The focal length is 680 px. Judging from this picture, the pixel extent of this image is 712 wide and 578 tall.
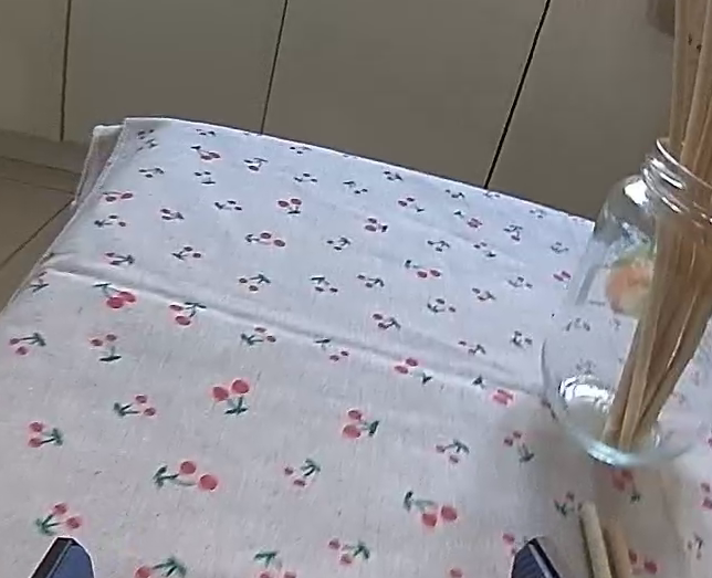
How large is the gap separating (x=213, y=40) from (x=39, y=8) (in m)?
0.327

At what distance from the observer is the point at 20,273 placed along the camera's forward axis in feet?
3.093

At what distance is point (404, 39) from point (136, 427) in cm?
89.6

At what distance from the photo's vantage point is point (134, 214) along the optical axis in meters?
0.319

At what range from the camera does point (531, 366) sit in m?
0.305

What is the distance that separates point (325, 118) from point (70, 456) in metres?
0.939

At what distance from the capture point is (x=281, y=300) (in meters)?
0.295

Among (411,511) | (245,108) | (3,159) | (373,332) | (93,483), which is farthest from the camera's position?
(3,159)

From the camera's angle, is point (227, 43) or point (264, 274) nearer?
point (264, 274)

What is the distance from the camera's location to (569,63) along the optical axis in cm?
95.9

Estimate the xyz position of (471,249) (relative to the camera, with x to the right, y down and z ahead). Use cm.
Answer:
(6.5, -2.3, 38.3)

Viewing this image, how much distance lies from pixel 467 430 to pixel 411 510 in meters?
0.051

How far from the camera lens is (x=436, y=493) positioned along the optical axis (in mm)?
226

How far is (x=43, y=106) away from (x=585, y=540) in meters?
1.184

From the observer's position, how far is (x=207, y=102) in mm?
1086

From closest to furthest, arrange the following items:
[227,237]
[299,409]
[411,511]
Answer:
[411,511] → [299,409] → [227,237]

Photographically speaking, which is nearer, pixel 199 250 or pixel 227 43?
pixel 199 250

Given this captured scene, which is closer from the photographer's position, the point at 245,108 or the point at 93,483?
the point at 93,483

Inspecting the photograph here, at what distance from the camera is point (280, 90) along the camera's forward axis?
3.477 ft

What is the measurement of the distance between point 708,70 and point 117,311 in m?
0.258

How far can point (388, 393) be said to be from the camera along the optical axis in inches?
10.31

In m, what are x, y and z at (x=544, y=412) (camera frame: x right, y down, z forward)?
(0.080, 0.051, 0.278)

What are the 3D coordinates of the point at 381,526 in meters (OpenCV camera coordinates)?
(0.009, 0.075, 0.208)
